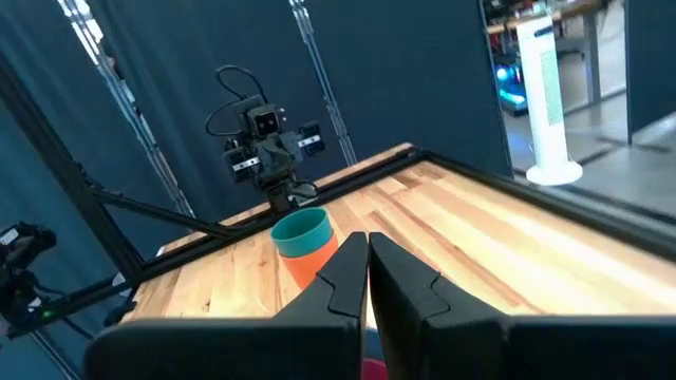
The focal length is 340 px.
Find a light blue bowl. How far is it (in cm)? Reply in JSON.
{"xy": [292, 227], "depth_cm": 47.2}
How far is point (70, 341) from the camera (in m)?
1.29
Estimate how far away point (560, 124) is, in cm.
191.1
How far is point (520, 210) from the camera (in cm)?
52.2
